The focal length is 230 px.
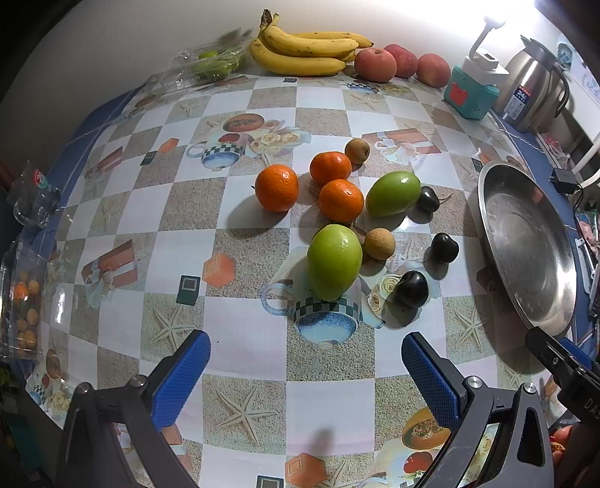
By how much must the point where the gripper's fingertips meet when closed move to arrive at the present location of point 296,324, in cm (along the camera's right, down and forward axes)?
(-0.6, 1.1, 3.9)

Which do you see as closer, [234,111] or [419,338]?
[419,338]

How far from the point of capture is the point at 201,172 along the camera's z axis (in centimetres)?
22.1

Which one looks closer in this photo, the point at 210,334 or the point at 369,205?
the point at 210,334

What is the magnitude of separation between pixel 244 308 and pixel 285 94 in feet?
0.975

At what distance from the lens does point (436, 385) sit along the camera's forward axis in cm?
6.9

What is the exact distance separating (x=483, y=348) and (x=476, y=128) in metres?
0.366

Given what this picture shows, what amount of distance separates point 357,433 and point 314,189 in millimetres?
216

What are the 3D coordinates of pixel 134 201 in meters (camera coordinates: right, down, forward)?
(-0.201, -0.075, 0.211)

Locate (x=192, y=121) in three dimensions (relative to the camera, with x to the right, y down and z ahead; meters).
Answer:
(-0.159, -0.205, 0.254)

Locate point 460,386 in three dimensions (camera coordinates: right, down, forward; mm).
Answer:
(56, 44, 60)

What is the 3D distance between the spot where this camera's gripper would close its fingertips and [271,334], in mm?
47

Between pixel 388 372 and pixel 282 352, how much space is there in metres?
0.084

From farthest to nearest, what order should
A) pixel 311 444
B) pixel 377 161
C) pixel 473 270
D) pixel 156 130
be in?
pixel 156 130
pixel 377 161
pixel 473 270
pixel 311 444

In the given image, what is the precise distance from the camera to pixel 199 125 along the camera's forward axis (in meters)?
0.249

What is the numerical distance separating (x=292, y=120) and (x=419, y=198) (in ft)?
0.591

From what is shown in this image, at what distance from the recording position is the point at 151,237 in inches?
7.66

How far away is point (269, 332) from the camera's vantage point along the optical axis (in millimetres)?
167

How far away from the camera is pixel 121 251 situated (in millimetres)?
189

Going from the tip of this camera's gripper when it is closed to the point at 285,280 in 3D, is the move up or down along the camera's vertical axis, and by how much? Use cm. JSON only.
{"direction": "up", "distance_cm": 2.2}

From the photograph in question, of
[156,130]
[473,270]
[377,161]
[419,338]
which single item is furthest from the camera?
[156,130]

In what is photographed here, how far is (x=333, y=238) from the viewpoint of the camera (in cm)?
15.6

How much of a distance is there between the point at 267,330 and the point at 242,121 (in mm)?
255

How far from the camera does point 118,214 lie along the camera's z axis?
20.5 cm

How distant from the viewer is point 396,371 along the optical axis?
0.513 ft

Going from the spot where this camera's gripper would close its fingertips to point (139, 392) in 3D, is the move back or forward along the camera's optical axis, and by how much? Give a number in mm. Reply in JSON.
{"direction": "back", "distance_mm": 76}

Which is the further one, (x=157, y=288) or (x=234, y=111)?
(x=234, y=111)
